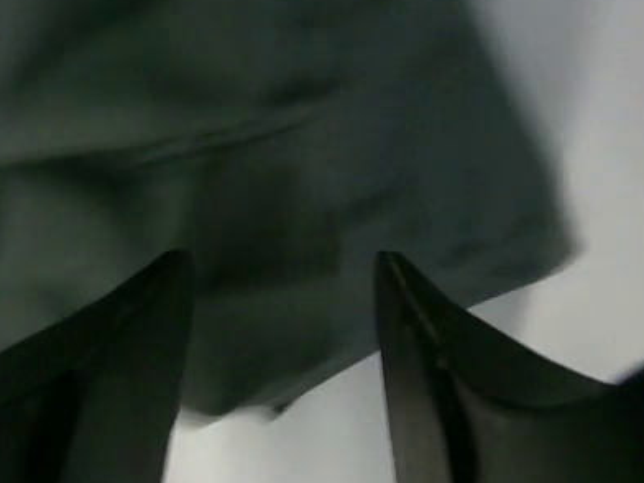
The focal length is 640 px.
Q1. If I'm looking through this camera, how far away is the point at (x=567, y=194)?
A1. About 0.20 meters.

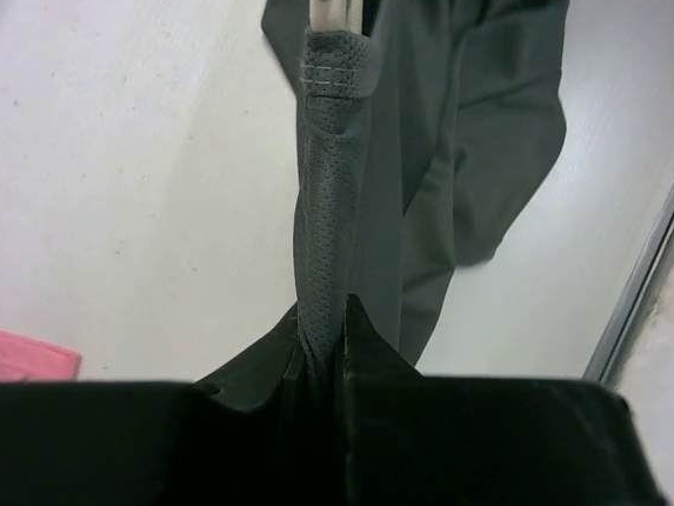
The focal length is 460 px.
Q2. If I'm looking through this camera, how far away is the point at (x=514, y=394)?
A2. About 0.03 meters.

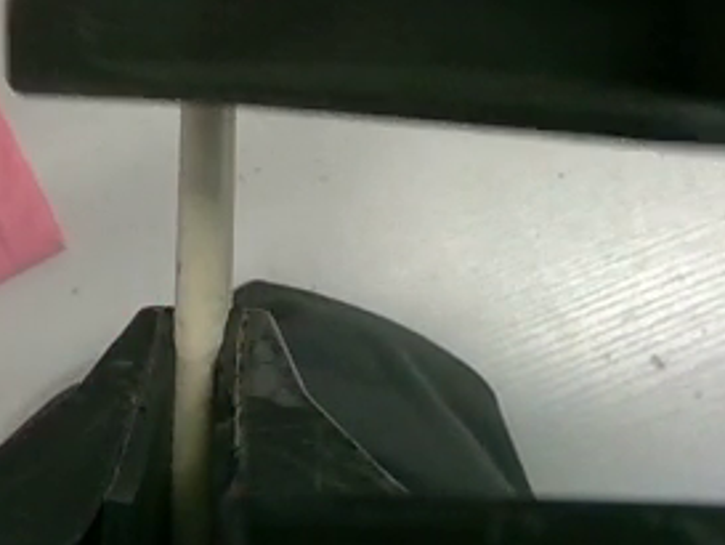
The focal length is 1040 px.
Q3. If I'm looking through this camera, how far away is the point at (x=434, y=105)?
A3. About 0.10 meters.

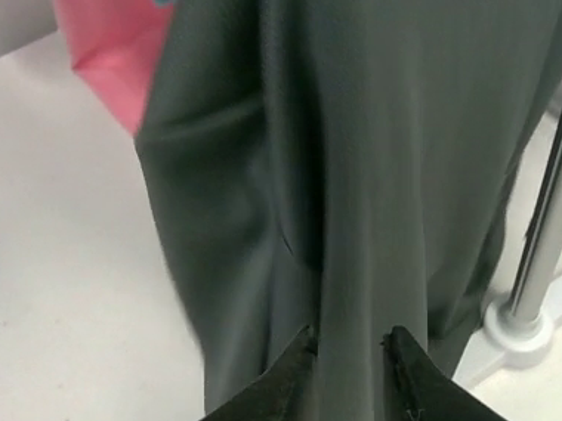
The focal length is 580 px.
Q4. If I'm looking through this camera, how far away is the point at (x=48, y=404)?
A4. About 0.49 meters.

